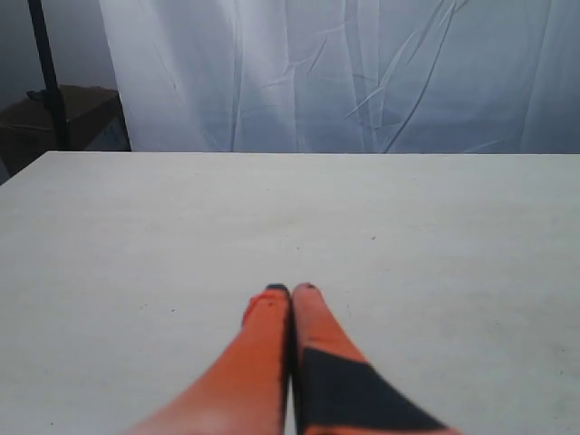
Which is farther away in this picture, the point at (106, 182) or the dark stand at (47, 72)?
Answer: the dark stand at (47, 72)
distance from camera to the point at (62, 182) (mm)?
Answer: It's 623 millimeters away.
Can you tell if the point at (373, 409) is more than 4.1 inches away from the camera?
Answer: no
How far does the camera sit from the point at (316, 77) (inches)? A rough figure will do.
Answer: It's 31 inches away.
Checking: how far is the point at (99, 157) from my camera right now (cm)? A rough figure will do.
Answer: About 70 centimeters from the camera.
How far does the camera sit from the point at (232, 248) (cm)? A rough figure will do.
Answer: Estimated at 48 centimeters.
